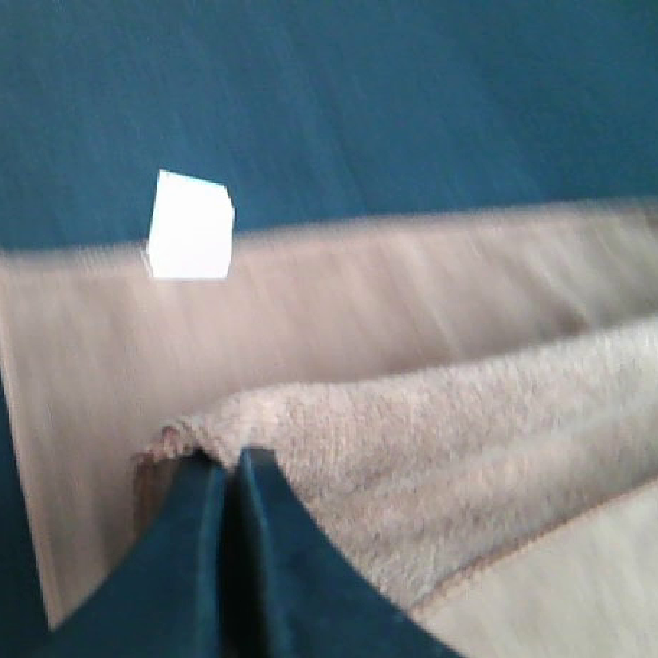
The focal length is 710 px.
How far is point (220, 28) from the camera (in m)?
0.311
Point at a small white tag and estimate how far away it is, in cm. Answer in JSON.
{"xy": [194, 212], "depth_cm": 26.5}
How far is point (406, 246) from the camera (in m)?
0.285
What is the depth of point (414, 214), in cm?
29.2
